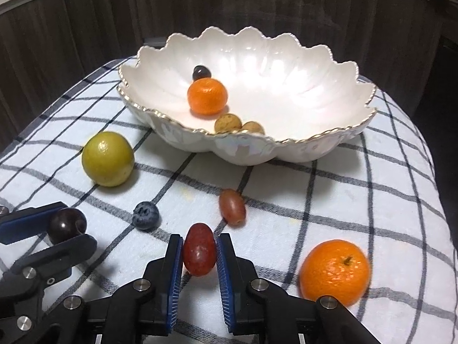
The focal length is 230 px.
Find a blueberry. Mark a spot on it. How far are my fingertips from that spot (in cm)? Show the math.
Where the fingertips would meet: at (201, 242), depth ≈ 12.9 cm
Blueberry: at (145, 215), depth ≈ 16.5 cm
Forward = object depth - fingertip depth = 16.5 - 12.9 = 3.6 cm
Right of the fingertips ≈ -4.0 cm
Down from the fingertips ≈ -0.9 cm
Total distance = √(forward² + right² + down²) = √(3.6² + (-4.0)² + (-0.9)²) = 5.5 cm
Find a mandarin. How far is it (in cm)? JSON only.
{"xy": [334, 272], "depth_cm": 10.4}
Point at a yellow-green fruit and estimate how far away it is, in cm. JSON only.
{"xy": [108, 159], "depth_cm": 17.6}
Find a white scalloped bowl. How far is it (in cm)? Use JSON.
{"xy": [309, 144], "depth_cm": 14.0}
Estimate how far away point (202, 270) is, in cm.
10.8
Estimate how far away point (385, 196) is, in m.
0.165
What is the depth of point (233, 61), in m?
0.323
